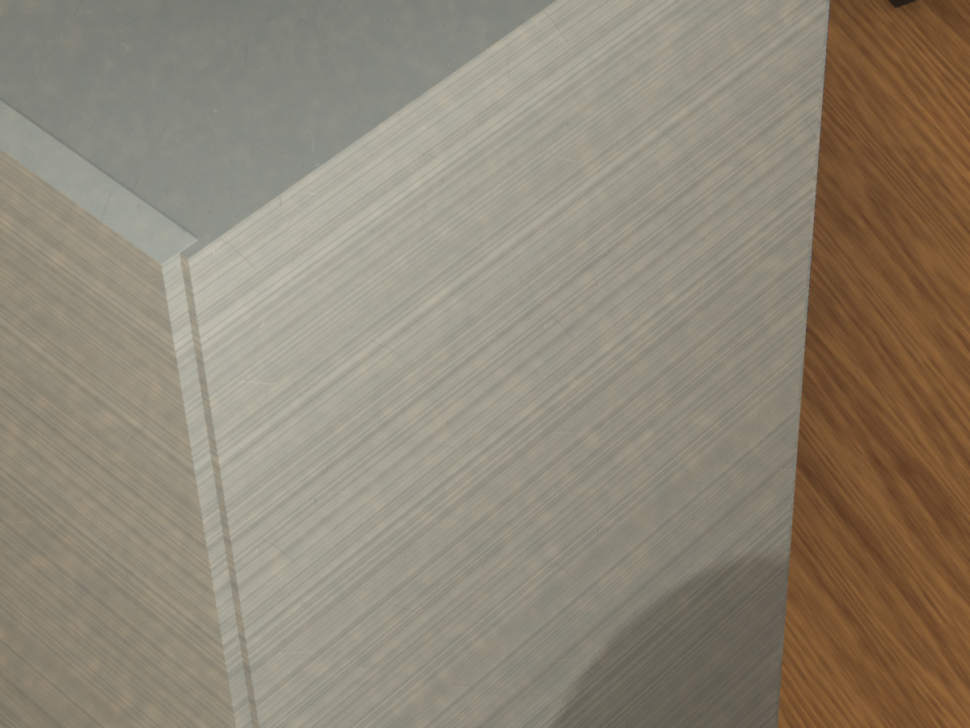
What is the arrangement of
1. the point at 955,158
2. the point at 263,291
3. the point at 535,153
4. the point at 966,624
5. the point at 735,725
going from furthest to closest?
1. the point at 955,158
2. the point at 966,624
3. the point at 735,725
4. the point at 535,153
5. the point at 263,291

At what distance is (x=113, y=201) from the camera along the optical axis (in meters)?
0.801

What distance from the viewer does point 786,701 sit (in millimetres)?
2279

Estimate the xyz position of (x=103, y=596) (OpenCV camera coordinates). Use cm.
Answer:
(-12.8, 7.8, 96.1)

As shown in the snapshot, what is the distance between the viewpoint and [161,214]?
797 millimetres

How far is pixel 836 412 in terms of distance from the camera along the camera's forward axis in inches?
97.93

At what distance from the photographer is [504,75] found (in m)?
0.855

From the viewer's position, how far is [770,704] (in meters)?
1.268

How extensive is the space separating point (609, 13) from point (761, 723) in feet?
1.576

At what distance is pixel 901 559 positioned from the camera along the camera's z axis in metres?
2.374

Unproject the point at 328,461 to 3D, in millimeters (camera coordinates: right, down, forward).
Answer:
(-49, 30, 892)

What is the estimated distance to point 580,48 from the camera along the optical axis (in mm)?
879

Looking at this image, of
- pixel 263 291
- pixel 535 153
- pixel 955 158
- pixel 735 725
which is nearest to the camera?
pixel 263 291

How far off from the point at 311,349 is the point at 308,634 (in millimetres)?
125

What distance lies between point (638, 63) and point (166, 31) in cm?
15.4

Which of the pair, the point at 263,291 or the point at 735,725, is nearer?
the point at 263,291

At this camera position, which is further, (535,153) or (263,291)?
(535,153)

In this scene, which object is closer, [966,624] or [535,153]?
[535,153]

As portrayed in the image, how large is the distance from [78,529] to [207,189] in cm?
18.2

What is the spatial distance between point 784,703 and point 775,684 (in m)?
1.031

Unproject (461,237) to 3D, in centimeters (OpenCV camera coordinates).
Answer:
(-0.7, -3.9, 88.3)

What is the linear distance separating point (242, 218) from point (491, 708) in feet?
1.064

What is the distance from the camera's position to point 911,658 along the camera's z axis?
230.4 centimetres
